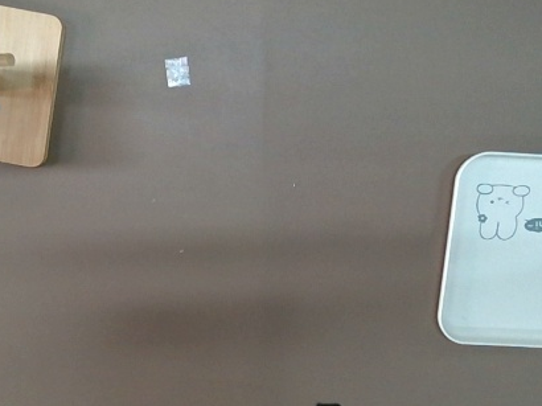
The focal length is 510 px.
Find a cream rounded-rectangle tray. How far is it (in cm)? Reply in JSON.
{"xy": [532, 250], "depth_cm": 57.3}
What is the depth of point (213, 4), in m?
0.534
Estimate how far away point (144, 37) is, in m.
0.540
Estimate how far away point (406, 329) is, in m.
0.590
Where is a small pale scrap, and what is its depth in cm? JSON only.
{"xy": [176, 66], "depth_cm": 54.5}
